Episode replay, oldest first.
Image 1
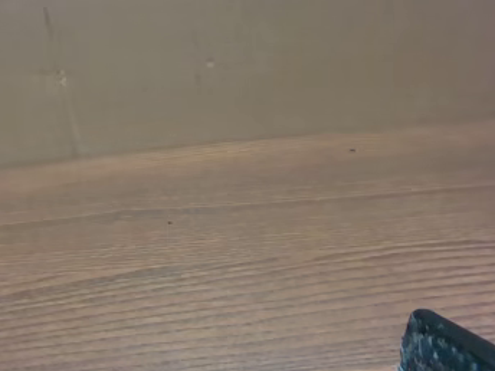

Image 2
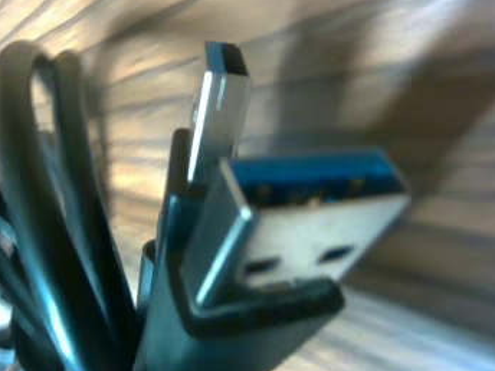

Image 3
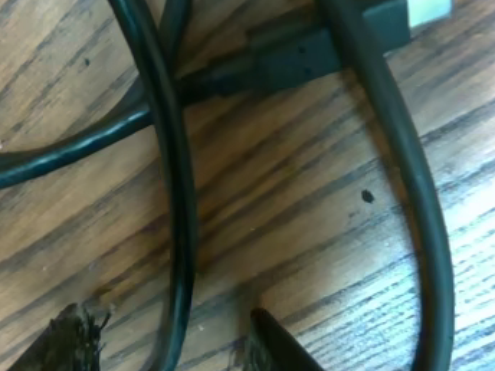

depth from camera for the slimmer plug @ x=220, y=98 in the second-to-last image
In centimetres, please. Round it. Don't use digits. Six centimetres
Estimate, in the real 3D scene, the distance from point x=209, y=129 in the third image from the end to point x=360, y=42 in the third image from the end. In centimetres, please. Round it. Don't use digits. Twenty-one centimetres
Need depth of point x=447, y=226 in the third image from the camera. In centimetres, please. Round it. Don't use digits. Nine centimetres
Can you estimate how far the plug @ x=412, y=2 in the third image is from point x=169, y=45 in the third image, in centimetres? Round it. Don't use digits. Four centimetres
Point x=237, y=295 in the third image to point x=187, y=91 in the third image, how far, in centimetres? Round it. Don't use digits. Four centimetres
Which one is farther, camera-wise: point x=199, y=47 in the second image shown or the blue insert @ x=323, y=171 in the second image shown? Point x=199, y=47 in the second image shown
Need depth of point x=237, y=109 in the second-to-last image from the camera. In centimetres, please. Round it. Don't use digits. Six centimetres
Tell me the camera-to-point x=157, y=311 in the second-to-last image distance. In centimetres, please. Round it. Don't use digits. Six centimetres
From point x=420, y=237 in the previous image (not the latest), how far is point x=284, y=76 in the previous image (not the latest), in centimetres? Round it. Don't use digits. Three centimetres
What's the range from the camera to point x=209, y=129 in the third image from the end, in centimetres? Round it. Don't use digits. Sixty-two centimetres
